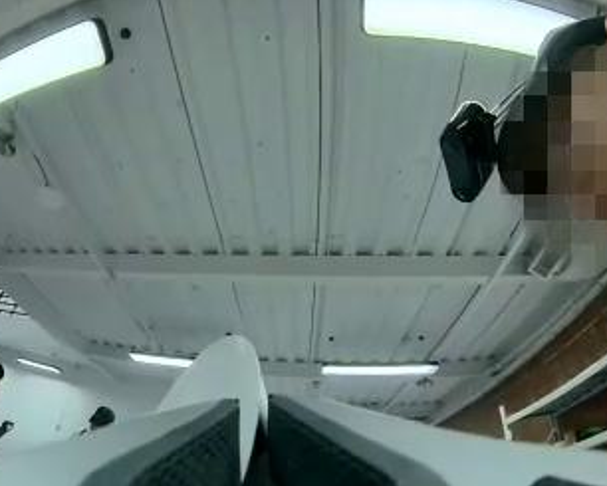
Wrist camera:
What's the depth of the surface at x=127, y=362 in this frame?
3.84 meters
Find the depth of the surface at x=256, y=334.
3.34 meters
Give me the range from the camera to the surface at x=371, y=389.
4.69 meters
So is the surface at x=56, y=221 further from the camera than 1 meter, would you say?
yep
Does the surface at x=262, y=308 lie farther from the camera than the surface at x=443, y=50?
yep
